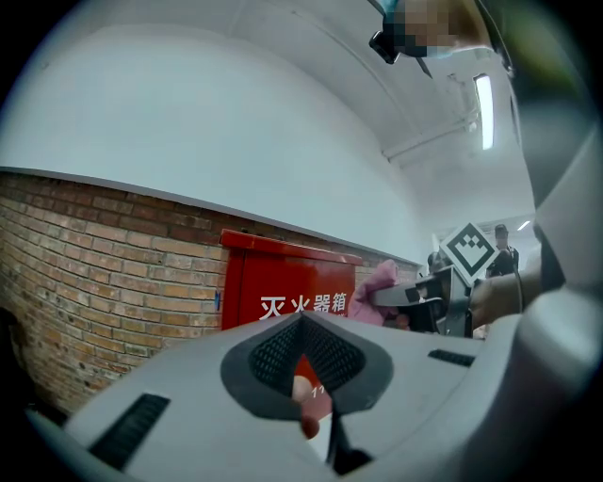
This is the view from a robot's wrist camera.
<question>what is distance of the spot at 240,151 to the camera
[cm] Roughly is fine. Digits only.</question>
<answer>53</answer>
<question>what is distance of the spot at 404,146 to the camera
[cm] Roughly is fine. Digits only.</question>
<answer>154</answer>
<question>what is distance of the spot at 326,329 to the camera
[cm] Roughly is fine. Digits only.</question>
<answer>8</answer>
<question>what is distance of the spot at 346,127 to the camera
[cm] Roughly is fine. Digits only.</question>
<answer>111</answer>
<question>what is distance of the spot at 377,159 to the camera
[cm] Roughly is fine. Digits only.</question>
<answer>142</answer>
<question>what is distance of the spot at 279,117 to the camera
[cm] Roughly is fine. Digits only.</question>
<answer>67</answer>
